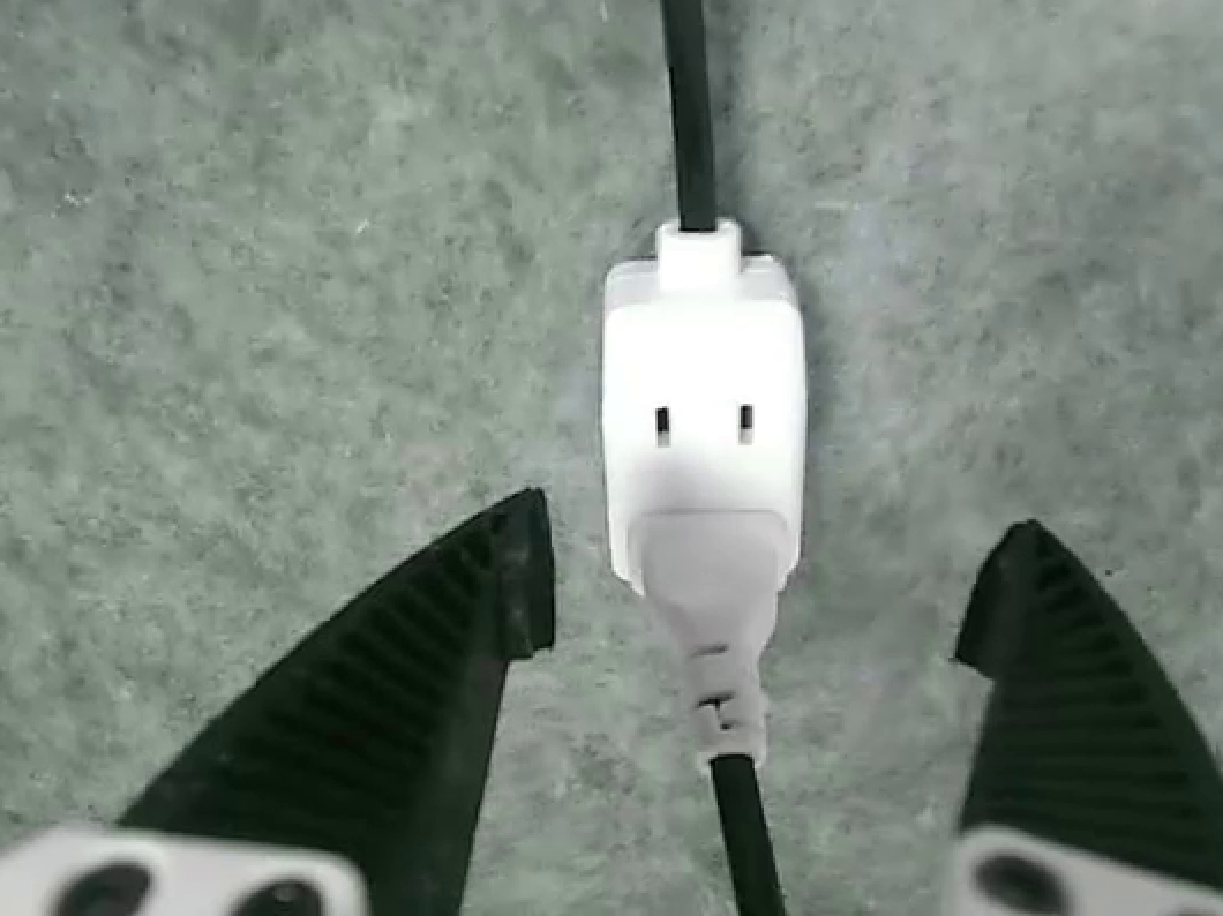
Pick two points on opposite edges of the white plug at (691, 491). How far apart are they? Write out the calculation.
True size ~ 2.9 cm
Endpoints: (608, 491), (801, 491)
Apparent size = 801 - 608 = 193 px
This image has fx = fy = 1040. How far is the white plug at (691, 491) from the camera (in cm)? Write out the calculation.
Depth = focal length * true size / apparent size = 1040 * 2.9 / 193 = 15.6 cm
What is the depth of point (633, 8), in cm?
14.5
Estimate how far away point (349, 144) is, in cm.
15.3
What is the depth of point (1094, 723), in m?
0.091
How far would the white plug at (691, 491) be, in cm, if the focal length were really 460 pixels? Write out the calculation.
Depth = focal length * true size / apparent size = 460 * 2.9 / 193 = 6.9 cm
